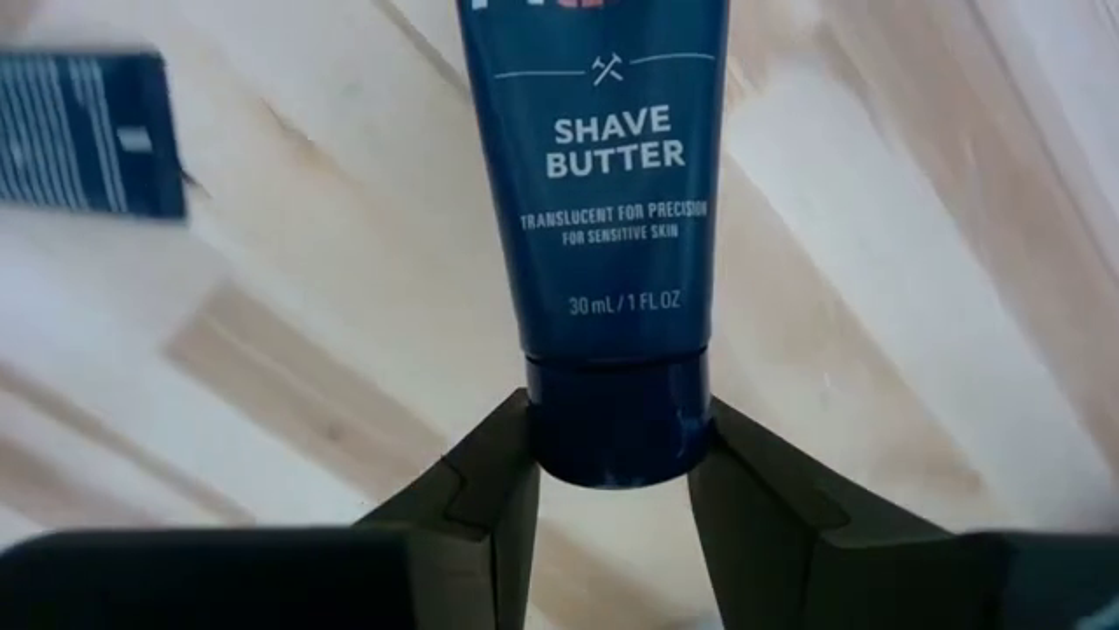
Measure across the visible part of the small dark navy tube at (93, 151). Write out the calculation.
True size ~ 4.2 cm
Endpoints: (93, 53), (93, 210)
Size in pixels = 210 - 53 = 157 px
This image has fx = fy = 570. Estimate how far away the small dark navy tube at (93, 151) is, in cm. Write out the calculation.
Depth = focal length * true size / size in pixels = 570 * 4.2 / 157 = 15.2 cm
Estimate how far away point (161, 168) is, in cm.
16.2
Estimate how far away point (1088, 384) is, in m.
0.225
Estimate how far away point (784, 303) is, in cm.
19.9
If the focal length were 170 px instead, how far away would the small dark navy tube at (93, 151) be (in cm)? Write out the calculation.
Depth = focal length * true size / size in pixels = 170 * 4.2 / 157 = 4.5 cm
